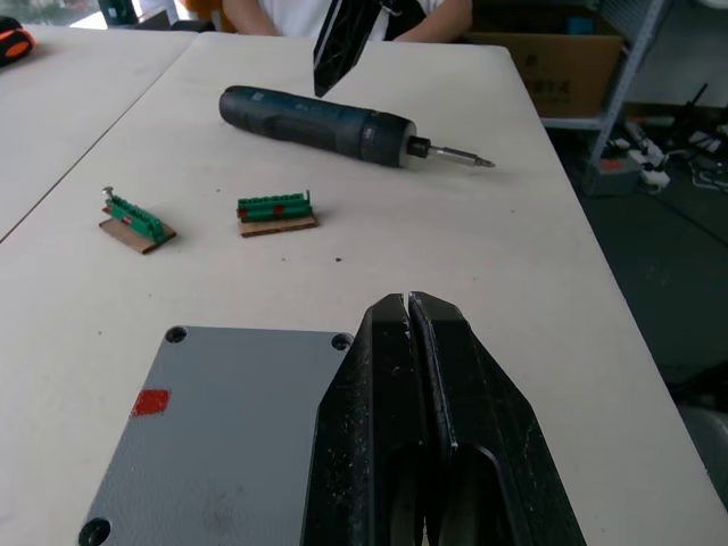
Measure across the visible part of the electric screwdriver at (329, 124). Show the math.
True size ≈ 22.9 cm
Opposite edges: (221, 98), (493, 165)
Size in pixels = sqrt((493 - 221)^2 + (165 - 98)^2) = 280 px
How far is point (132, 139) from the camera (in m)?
0.374
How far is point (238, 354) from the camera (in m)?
0.160
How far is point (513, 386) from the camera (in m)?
0.067
